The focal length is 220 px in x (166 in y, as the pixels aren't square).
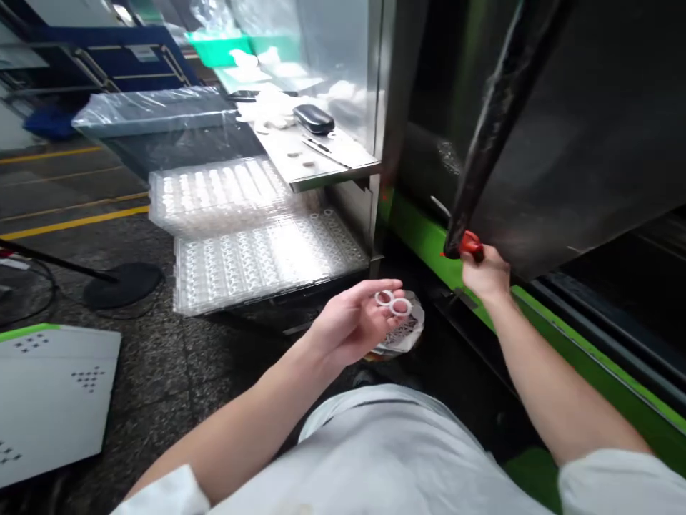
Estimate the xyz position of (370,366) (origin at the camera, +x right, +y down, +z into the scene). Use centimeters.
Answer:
(15.5, 78.4, 120.2)

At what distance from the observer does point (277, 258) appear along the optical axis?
68.2cm

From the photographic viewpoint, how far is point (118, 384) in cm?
129.3

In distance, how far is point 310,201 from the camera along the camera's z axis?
80.1 centimetres

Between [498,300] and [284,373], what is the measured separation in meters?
0.298

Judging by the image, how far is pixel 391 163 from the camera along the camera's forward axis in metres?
0.362

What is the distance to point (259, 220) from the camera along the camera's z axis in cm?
77.9

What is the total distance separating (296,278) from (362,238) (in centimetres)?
23.6

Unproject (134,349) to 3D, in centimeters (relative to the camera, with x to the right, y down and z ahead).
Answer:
(-117.1, 69.3, 138.4)

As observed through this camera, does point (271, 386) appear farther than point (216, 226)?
No

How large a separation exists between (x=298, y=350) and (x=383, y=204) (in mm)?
377

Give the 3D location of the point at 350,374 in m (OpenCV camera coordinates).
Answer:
(0.042, 0.833, 1.195)

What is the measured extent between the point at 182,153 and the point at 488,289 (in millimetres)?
1058

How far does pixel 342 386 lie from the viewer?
1152mm

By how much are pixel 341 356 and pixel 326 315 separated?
5.2 cm

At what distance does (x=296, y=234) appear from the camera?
732 millimetres

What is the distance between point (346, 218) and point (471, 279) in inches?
17.66

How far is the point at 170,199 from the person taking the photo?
736 millimetres

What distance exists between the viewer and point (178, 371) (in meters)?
1.274
